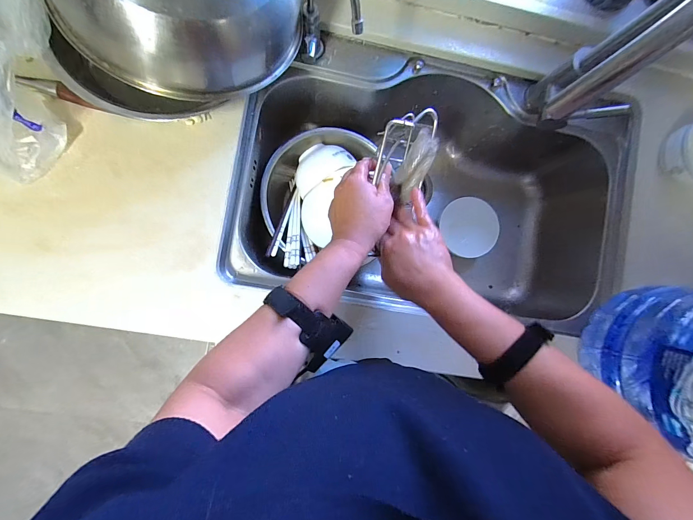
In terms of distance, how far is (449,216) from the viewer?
2.403ft

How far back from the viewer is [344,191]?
38.9 cm

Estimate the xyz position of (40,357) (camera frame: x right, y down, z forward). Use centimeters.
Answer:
(-113.6, 36.3, 120.8)

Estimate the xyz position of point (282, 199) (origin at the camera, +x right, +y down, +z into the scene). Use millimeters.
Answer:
(-137, -130, 696)

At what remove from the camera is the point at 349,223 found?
379 millimetres

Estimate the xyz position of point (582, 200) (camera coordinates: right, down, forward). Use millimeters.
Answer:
(473, -119, 653)

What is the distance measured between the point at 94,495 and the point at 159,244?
385mm

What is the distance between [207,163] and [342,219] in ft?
0.830

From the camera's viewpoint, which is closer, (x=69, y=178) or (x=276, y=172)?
(x=69, y=178)

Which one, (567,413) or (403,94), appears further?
(403,94)

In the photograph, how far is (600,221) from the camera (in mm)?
615

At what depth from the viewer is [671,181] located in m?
0.561

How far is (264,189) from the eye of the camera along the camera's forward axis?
597mm

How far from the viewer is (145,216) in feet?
1.617

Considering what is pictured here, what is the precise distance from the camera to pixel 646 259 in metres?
0.576

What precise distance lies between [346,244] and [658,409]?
44.6 cm

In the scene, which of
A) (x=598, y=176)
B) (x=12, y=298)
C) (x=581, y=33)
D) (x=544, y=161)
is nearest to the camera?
(x=12, y=298)

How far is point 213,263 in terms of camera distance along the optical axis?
0.500 meters

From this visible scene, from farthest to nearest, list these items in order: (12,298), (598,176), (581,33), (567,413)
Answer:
(598,176), (581,33), (12,298), (567,413)

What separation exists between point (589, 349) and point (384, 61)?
58.2 centimetres

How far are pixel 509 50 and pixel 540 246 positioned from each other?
16.02 inches

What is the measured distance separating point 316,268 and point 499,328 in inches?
7.84
